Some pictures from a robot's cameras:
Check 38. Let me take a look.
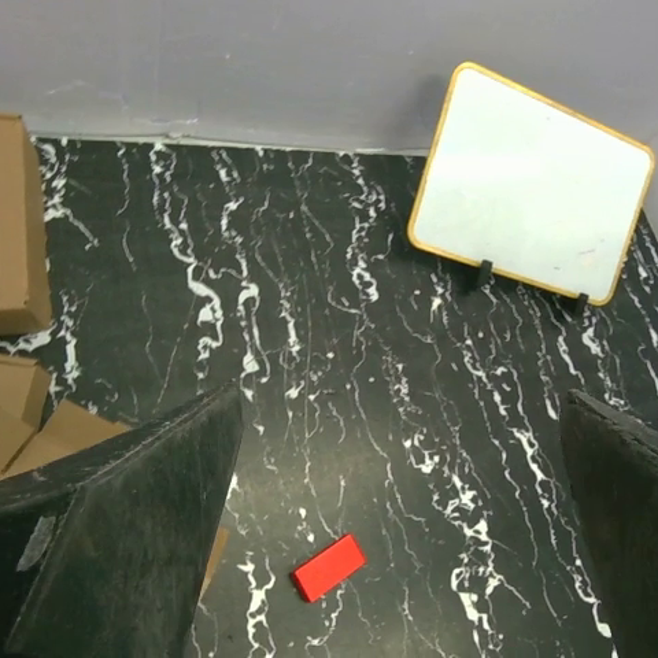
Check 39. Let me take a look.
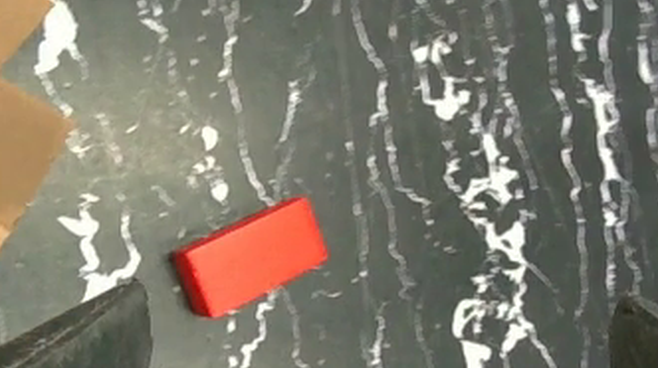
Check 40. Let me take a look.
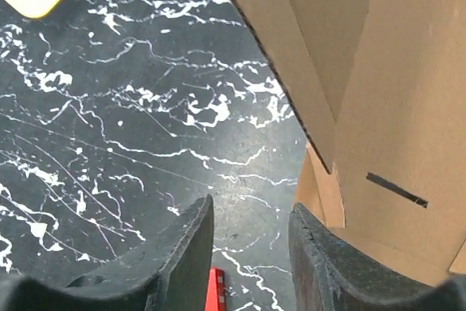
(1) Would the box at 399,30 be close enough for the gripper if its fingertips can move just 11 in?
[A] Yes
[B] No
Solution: A
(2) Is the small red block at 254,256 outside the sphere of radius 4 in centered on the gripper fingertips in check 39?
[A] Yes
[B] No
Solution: A
